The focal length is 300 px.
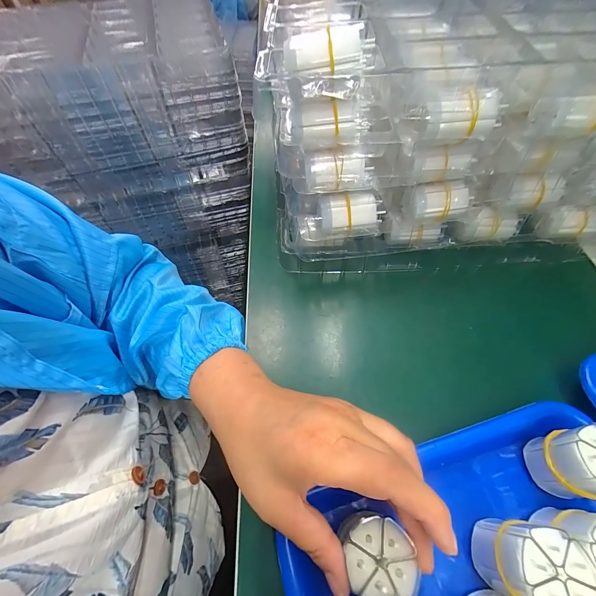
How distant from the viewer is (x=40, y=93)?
41.2cm

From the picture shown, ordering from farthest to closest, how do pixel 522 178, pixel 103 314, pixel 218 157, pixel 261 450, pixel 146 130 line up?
pixel 218 157
pixel 146 130
pixel 522 178
pixel 103 314
pixel 261 450

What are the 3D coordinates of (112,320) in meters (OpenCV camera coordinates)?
(-0.164, 0.020, 0.261)

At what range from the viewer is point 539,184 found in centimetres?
29.3

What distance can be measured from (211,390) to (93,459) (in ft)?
0.28

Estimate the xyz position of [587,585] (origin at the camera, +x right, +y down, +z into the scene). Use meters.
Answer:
(0.145, 0.144, 0.148)

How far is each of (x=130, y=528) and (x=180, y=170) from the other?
53.3 centimetres

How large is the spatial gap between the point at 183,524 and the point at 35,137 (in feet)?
1.83

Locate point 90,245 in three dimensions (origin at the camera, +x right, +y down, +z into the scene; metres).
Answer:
(-0.176, -0.045, 0.251)

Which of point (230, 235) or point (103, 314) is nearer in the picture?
point (103, 314)

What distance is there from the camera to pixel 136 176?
0.53 meters

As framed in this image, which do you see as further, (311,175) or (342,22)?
(342,22)

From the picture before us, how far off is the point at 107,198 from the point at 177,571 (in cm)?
56.9

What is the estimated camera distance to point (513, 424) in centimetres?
22.4

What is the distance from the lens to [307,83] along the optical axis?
0.20 m

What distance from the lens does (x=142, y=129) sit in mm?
470

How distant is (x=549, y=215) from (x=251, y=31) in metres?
1.78

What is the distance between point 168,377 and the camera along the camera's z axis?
23.8 cm

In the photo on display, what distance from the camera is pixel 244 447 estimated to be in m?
0.18

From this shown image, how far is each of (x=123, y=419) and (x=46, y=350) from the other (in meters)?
0.08

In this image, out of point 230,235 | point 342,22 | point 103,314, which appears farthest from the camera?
point 230,235

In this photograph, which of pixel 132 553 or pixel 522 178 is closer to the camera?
pixel 132 553

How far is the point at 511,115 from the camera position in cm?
27.5
